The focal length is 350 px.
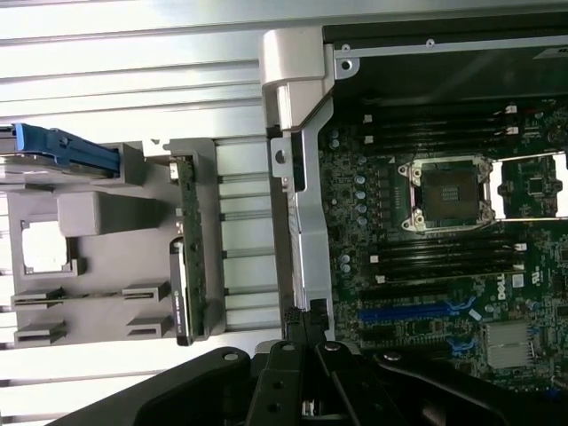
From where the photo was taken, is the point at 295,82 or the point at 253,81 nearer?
the point at 295,82

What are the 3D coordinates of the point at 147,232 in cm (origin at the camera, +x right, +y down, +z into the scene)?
(-14.2, 1.5, 36.5)

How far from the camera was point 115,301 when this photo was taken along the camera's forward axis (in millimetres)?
365

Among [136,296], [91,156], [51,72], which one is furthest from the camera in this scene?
[51,72]

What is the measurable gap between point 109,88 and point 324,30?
0.882ft

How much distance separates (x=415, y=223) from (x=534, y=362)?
0.634ft

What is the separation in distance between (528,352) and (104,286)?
1.464 ft

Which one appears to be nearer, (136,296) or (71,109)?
(136,296)

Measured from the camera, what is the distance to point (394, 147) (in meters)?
0.351

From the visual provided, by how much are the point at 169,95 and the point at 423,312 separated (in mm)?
347

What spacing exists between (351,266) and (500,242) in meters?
0.154

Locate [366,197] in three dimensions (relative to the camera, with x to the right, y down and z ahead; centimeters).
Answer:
(8.4, -2.0, 35.2)

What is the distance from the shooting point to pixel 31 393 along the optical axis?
1.231 ft

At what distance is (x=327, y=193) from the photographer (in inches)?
13.91

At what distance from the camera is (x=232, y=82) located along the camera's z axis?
1.207 feet

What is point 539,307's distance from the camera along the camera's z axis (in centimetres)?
35.9

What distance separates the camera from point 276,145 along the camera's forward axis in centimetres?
21.8

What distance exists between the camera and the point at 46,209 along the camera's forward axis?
0.360 m

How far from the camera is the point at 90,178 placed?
321mm

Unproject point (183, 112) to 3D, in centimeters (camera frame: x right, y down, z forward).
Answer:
(-10.5, -11.1, 36.8)

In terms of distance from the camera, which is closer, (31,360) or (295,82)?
(295,82)

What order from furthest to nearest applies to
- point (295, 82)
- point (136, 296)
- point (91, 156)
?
point (136, 296) > point (91, 156) > point (295, 82)

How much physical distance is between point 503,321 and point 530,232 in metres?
0.096
